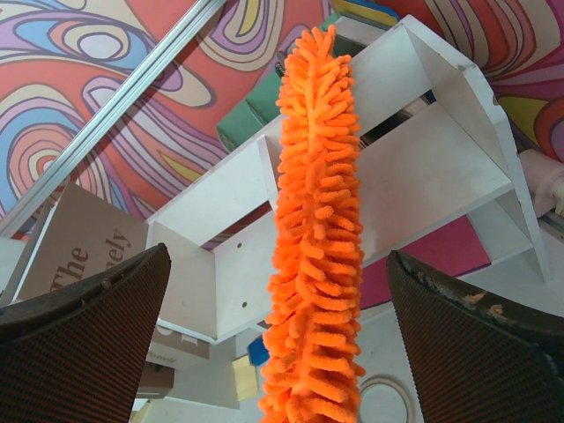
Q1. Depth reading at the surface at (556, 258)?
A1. It's roughly 18.4in from the lens.

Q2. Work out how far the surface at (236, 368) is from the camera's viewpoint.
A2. Somewhere near 27.7in.

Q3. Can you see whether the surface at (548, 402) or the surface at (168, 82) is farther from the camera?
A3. Looks like the surface at (168, 82).

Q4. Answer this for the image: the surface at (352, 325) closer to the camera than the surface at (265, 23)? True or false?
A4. True.

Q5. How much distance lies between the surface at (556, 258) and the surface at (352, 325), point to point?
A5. It comes to 15.9in.

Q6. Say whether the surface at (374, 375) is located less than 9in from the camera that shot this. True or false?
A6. False.

